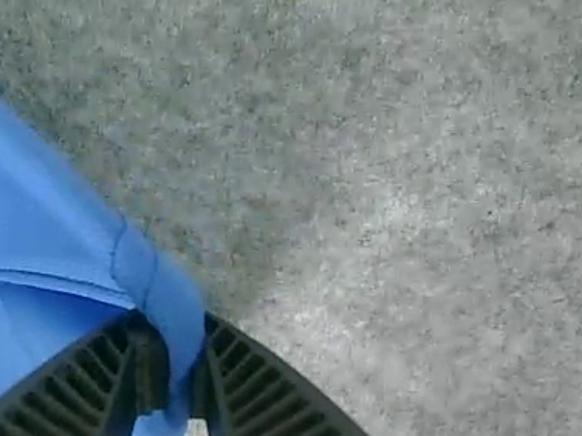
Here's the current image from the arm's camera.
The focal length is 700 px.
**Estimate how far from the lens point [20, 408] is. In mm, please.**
96 millimeters

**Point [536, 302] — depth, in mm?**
243 millimeters

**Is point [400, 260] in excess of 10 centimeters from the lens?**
yes

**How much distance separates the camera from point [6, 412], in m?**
0.095 meters

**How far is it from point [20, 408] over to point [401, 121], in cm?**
16.0 centimeters

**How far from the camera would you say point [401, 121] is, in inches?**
8.9 inches

